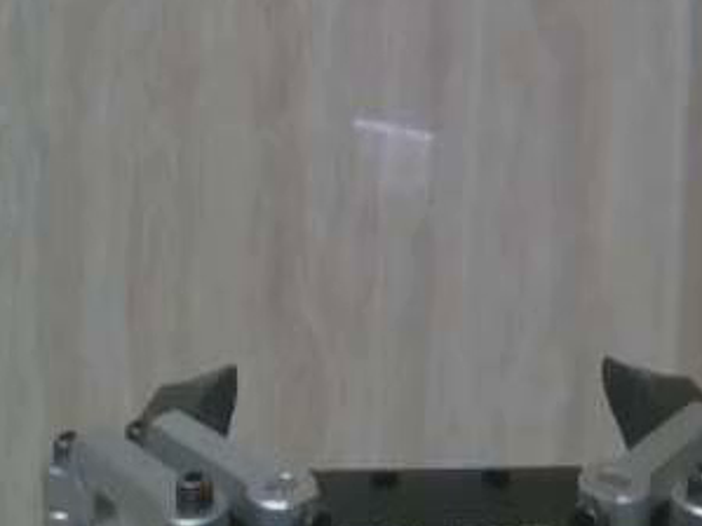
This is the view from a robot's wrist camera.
camera-to-spot at pixel (412,62) distance (cm): 48.2
depth reading for the spot at pixel (95,41) (cm): 49.4
depth at the spot at pixel (675,163) (cm): 47.2
the spot at pixel (271,254) camera range (cm): 48.8
range to the spot at pixel (459,287) (cm): 47.9
